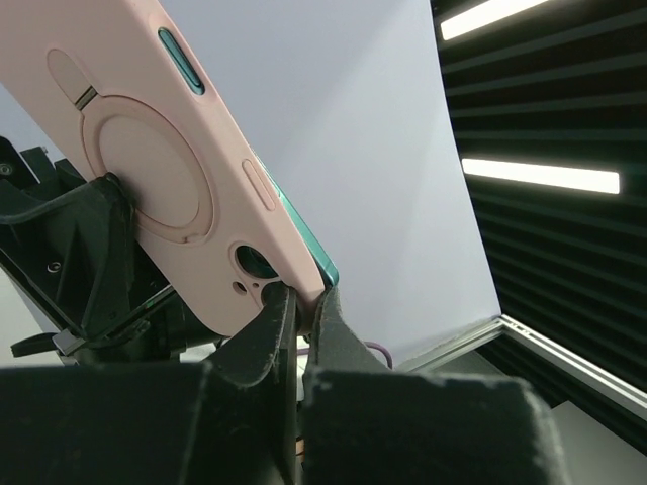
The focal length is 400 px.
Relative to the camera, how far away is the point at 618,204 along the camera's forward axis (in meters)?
1.97

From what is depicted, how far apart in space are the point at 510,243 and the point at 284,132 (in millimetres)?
2441

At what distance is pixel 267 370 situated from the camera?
7.2cm

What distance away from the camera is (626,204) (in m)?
1.93

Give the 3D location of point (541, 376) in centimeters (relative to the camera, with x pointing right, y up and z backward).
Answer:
(165.5, -97.3, -296.2)

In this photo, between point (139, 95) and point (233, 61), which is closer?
point (139, 95)

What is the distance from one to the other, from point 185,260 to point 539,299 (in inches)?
120.64

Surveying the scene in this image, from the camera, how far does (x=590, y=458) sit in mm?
2399

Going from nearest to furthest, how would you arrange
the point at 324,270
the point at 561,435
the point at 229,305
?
the point at 324,270, the point at 229,305, the point at 561,435

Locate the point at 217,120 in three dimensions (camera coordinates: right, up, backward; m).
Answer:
(-0.029, 0.035, -0.111)

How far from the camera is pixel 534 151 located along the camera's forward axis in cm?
236.2

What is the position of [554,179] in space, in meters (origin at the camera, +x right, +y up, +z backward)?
(1.278, 0.372, -2.160)

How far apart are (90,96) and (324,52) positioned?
73.9 cm

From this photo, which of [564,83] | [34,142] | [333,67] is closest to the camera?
[34,142]

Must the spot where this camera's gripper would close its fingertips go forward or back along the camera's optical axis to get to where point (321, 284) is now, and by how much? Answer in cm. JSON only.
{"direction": "back", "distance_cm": 1.9}

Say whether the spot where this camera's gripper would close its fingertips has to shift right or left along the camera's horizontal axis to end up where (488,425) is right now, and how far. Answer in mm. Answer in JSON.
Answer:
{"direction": "right", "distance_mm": 18}

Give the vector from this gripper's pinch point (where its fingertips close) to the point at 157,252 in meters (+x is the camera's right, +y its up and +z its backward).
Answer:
(-0.065, 0.015, -0.019)

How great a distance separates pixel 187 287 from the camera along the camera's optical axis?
0.17 m

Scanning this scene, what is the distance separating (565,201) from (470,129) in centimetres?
87.2

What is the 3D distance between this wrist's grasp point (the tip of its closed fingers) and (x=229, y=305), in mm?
32

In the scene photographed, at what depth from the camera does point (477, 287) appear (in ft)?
3.29

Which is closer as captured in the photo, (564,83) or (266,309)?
(266,309)

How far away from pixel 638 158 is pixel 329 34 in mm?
1758

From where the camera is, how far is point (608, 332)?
230.1cm

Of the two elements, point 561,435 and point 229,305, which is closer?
point 229,305

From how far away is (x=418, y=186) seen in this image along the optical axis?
90.9 cm

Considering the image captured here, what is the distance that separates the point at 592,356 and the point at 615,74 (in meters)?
1.65
